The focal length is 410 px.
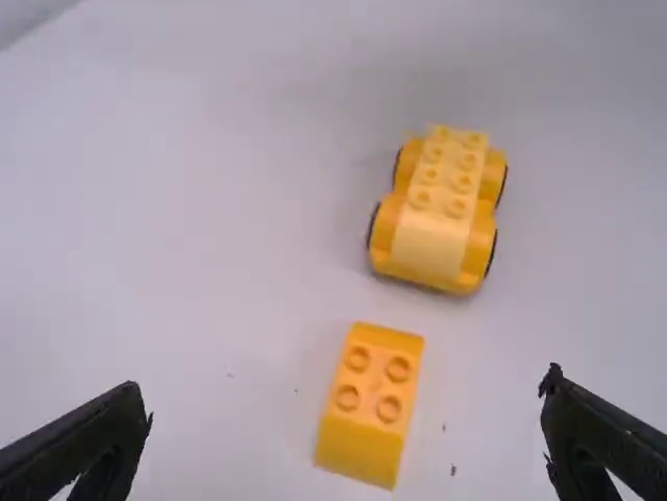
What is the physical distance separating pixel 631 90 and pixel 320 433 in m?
0.324

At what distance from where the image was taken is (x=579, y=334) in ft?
0.617

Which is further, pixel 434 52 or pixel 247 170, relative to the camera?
pixel 434 52

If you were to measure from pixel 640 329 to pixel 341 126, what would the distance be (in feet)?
0.686

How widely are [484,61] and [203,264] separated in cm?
27.0

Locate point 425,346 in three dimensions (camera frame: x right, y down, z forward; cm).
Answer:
(3.8, 4.2, 18.7)

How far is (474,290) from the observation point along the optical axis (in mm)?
203

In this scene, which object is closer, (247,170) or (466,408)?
(466,408)

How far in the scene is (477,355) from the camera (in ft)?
0.604

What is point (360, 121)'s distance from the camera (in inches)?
11.22

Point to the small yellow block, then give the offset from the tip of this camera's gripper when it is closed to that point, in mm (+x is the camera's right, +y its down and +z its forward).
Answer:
[370, 402], offset (10, 21, 58)

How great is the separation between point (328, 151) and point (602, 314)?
0.181 meters

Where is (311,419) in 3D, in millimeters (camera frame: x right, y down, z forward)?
(-13, 69, 171)

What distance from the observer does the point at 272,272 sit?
0.703 feet

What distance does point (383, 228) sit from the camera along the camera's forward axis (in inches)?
7.47

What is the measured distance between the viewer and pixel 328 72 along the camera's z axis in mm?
323

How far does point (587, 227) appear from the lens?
0.225m

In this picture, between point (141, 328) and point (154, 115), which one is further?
point (154, 115)
